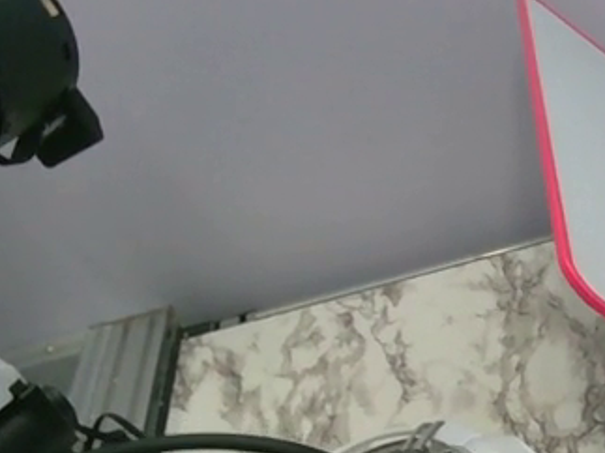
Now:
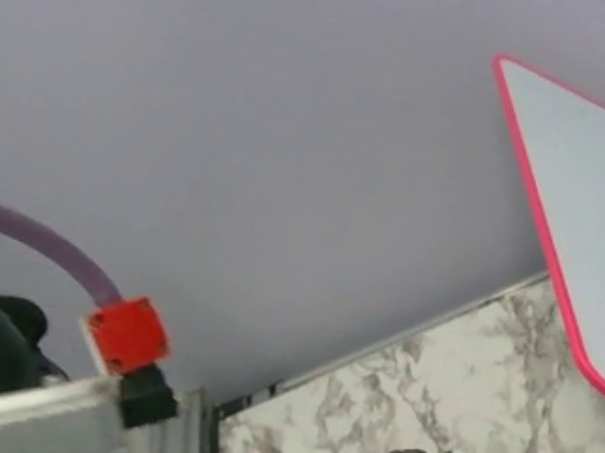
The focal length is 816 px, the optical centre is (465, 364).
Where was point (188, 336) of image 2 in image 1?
[163, 246]
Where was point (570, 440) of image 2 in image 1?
[540, 397]
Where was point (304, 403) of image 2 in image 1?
[272, 332]
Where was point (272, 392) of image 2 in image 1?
[242, 319]
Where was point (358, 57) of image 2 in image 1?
out of view
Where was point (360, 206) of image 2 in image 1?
[360, 137]
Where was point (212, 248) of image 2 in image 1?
[201, 155]
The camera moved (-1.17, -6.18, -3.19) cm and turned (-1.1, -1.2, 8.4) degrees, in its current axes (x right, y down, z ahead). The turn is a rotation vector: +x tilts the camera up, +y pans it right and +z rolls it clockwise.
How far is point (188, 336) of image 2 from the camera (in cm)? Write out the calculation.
In image 1: (163, 246)
Lens distortion: small
With the camera's turn undone = (163, 246) rotated by (1.1, 1.2, -8.4) degrees = (167, 275)
Shift in y = 275 - 336 = -61 px
Pixels from centre = 275 - 364 = -89 px
Depth = (focal length * move down - pixels from centre * move ahead) / shift = (816 * (-6.18) - (-89) * (-3.19)) / (-61) = (-5042.88 - 283.91) / (-61) = -5326.79 / (-61) = 87.3 cm
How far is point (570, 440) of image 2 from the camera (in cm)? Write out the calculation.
In image 1: (540, 397)
Lens distortion: small
With the camera's turn undone = (540, 397) rotated by (1.1, 1.2, -8.4) degrees = (560, 369)
Shift in y = 369 - 440 = -71 px
Pixels from centre = 369 - 364 = 5 px
Depth = (focal length * move down - pixels from centre * move ahead) / shift = (816 * (-6.18) - 5 * (-3.19)) / (-71) = (-5042.88 - (-15.95)) / (-71) = -5026.93 / (-71) = 70.8 cm
